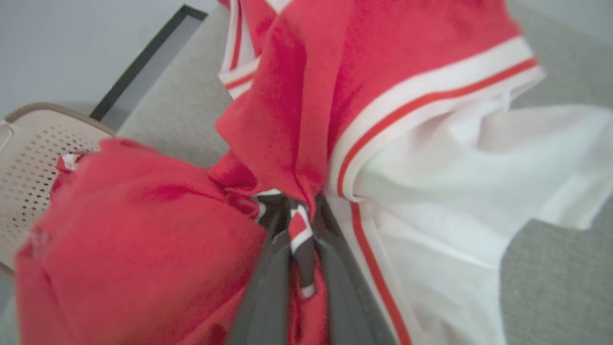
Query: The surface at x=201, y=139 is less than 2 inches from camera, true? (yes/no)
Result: no
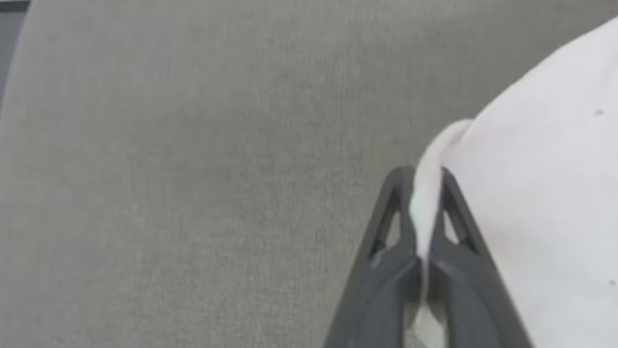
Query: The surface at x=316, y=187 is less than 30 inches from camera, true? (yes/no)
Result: yes
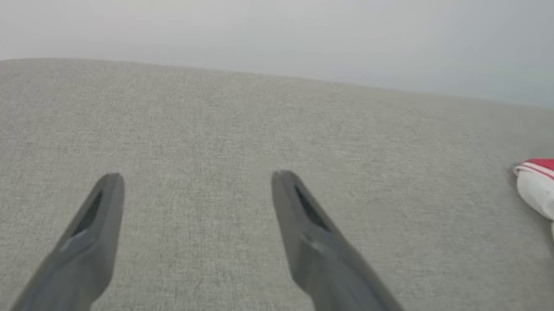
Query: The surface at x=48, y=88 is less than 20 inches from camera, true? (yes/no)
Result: yes
